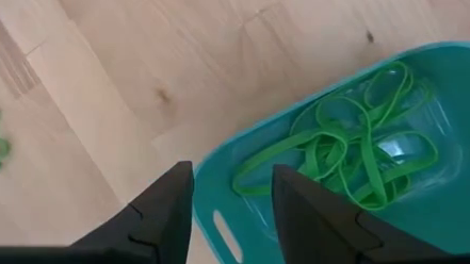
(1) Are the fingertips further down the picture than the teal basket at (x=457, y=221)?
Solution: no
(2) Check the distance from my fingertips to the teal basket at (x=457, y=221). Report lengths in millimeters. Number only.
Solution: 148
